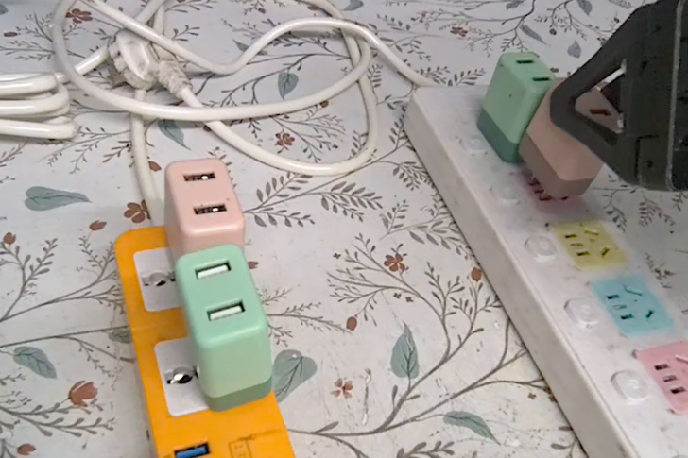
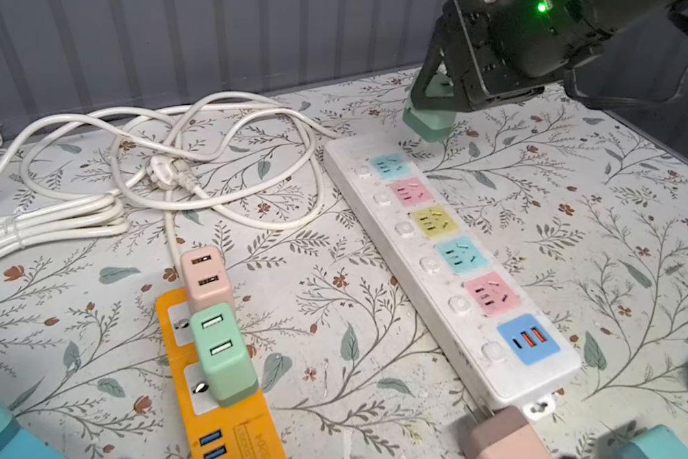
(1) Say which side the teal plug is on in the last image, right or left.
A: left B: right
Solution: A: left
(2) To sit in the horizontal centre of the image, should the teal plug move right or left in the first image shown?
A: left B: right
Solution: B: right
